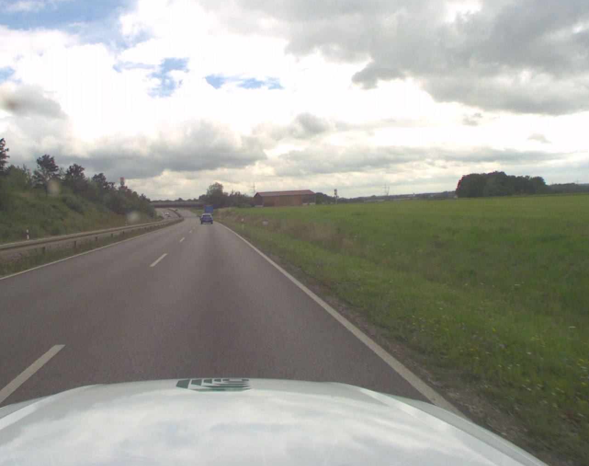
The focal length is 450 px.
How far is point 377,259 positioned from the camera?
1609cm

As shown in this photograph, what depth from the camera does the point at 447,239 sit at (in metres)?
15.1

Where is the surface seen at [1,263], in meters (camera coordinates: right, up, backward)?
(-8.65, -0.94, -11.78)

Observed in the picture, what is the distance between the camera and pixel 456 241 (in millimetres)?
14570

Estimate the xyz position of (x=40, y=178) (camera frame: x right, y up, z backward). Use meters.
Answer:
(-42.19, 8.78, -66.84)

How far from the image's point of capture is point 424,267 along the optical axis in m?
13.2

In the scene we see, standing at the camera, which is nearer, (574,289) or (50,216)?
(574,289)

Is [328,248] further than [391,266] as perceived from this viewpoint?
Yes

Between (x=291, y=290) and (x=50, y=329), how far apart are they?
461 centimetres

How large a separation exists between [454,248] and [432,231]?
108 inches

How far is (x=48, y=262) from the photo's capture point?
14479mm

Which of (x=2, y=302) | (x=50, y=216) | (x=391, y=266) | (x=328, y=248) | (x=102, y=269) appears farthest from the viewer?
(x=50, y=216)

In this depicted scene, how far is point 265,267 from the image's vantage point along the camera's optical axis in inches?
491

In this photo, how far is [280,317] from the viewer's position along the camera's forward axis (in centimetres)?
656

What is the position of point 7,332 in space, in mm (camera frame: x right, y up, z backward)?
(-3861, -1338, -5418)

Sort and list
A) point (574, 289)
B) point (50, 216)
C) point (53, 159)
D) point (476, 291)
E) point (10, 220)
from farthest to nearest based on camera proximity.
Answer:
point (53, 159) → point (50, 216) → point (10, 220) → point (476, 291) → point (574, 289)

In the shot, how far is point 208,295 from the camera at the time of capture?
806cm

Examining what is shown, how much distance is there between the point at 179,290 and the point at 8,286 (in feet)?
13.1

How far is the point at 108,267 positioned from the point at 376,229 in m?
12.7

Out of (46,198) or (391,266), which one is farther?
(46,198)

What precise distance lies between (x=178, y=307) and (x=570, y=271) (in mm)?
7485

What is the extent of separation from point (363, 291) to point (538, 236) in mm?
6084

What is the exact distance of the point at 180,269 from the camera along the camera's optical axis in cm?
1174
